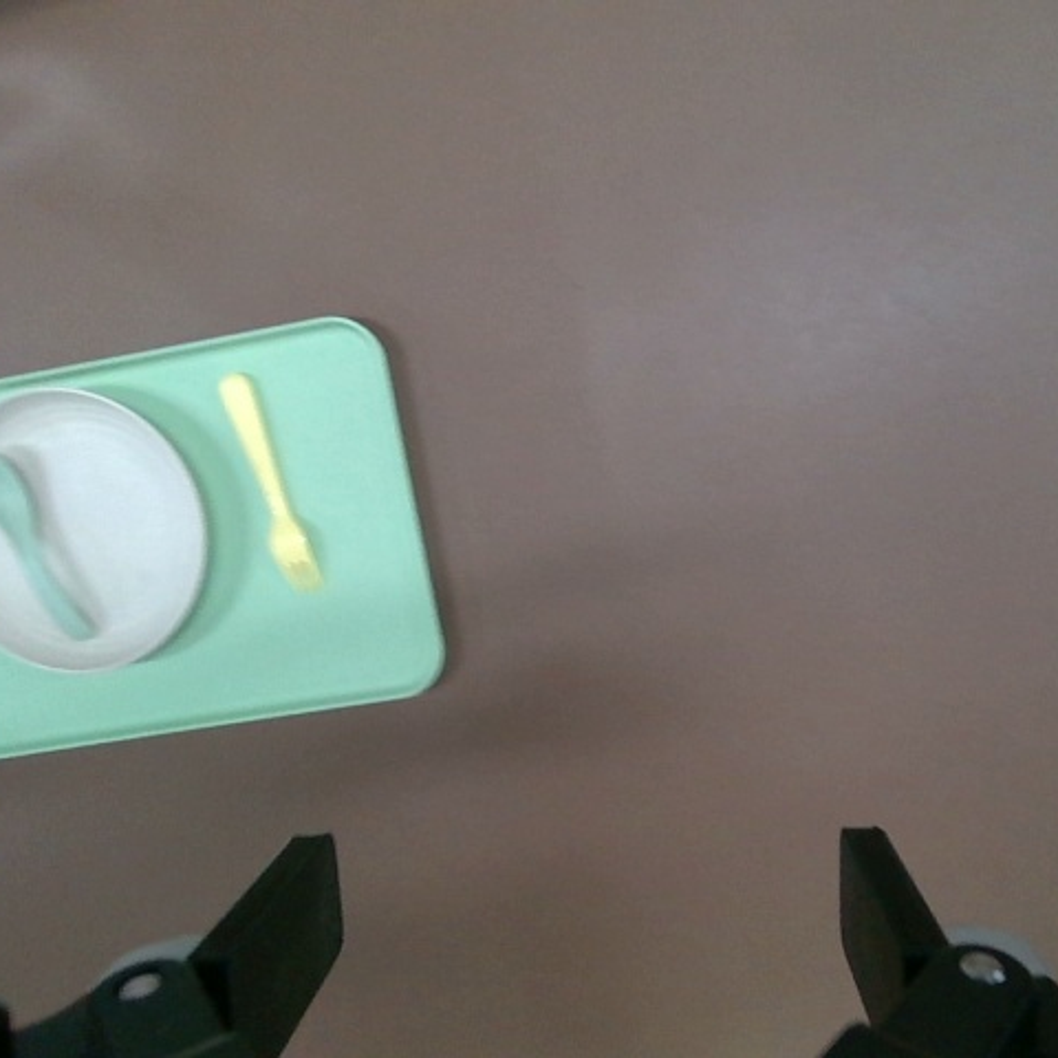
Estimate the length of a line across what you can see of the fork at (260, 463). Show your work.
Real size ≈ 15.7 cm
Edge pixels: (230, 376), (306, 592)
Apparent size = √((306 - 230)² + (592 - 376)²) = 229 px
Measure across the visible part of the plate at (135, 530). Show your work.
Real size ≈ 19.9 cm
Edge pixels: (71, 389), (71, 671)
Apparent size = 671 - 389 = 282 px
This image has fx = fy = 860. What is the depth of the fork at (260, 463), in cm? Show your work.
Distance from the camera = focal length × real size / apparent size = 860 × 15.7 / 229 = 59.0 cm
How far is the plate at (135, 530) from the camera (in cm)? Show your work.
Distance from the camera = focal length × real size / apparent size = 860 × 19.9 / 282 = 60.7 cm
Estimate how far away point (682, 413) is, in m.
0.569
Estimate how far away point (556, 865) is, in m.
0.615
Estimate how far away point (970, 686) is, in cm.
58.0
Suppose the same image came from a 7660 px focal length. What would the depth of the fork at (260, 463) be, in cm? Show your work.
Distance from the camera = focal length × real size / apparent size = 7660 × 15.7 / 229 = 525.2 cm
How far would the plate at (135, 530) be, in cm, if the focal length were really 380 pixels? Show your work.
Distance from the camera = focal length × real size / apparent size = 380 × 19.9 / 282 = 26.8 cm
